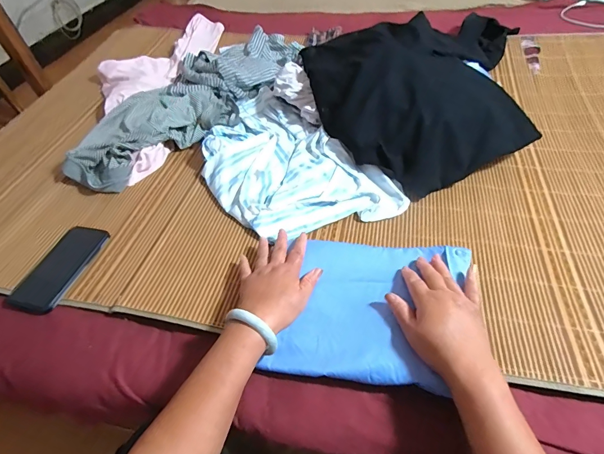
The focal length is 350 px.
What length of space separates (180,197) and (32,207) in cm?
29.1

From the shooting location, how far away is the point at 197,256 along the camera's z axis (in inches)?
23.02

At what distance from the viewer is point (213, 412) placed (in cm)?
37.3

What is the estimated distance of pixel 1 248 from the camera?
2.010 feet

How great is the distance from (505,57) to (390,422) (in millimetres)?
955

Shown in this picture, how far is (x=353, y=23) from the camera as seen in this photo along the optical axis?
3.836ft

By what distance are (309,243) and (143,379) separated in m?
0.30

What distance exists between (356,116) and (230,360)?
473 mm

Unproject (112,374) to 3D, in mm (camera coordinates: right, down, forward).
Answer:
(-257, 199, 477)

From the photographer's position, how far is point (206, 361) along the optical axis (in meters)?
0.40

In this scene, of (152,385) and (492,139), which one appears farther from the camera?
(492,139)

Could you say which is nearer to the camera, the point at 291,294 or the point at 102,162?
the point at 291,294

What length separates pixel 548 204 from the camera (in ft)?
2.05

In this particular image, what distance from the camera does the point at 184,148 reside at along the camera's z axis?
0.77 m

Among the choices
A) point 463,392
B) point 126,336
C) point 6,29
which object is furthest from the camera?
point 6,29

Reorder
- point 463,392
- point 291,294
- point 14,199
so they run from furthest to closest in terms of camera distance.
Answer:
point 14,199 > point 291,294 > point 463,392

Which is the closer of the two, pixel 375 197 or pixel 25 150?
pixel 375 197

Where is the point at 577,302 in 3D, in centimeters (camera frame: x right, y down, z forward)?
(38.6, 10.6, 49.4)

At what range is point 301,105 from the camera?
754 mm

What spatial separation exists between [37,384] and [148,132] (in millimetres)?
480

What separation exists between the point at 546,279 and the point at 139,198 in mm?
711

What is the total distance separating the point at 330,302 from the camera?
1.624ft

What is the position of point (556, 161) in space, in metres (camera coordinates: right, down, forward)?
(0.502, -0.128, 0.695)
